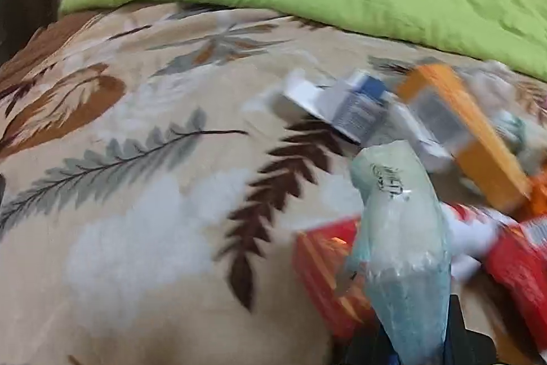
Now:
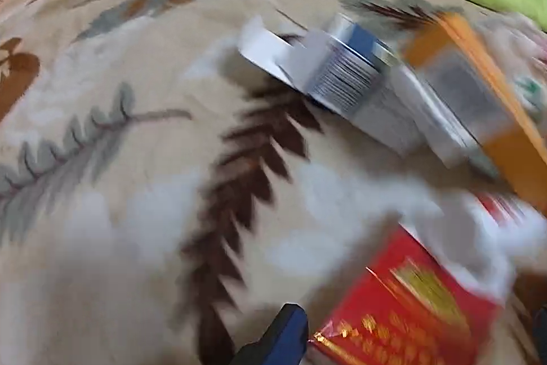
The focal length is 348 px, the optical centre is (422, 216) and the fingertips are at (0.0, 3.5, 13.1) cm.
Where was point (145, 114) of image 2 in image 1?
[214, 131]
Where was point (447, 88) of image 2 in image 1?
[427, 116]
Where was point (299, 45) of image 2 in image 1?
[328, 91]
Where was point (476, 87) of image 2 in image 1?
[447, 114]
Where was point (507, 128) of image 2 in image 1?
[471, 144]
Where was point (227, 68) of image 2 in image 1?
[276, 107]
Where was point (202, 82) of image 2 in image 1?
[257, 114]
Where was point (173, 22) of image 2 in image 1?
[235, 70]
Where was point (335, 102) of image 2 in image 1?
[352, 132]
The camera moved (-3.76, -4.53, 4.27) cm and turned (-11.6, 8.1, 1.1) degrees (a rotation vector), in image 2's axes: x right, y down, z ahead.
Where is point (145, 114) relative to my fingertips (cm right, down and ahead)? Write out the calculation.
Match in image 1: (214, 131)
Lens distortion: too large to triangulate
Estimated depth: about 12.5 cm
Right of the camera: about -13.7 cm
Down from the camera: about -5.0 cm
Offset = (right, down, depth) - fingertips = (-13.7, -5.0, 12.5) - (0.0, 3.5, 13.1) = (-13.7, -8.5, -0.6) cm
Is that point where the fingertips would close? no
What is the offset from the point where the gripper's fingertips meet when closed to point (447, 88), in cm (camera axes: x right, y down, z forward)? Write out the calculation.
Match in image 1: (427, 116)
Lens distortion: small
Without the rotation = (427, 116) rotated by (11.6, -8.1, -1.1) degrees = (373, 33)
Shift in x = 373 - 447 = -74 px
Pixels from centre = 373 - 422 = -49 px
Depth = (focal length * move right - pixels from centre * move ahead) / shift = (348 * (-3.76) - (-49) * 4.27) / (-74) = (-1308.48 - (-209.23)) / (-74) = -1099.25 / (-74) = 14.9 cm
Right of the camera: about 1.1 cm
Down from the camera: about -5.8 cm
Offset = (right, down, depth) - fingertips = (1.1, -5.8, 14.9) - (0.0, 3.5, 13.1) = (1.1, -9.3, 1.8) cm
Is that point where the fingertips would close? no
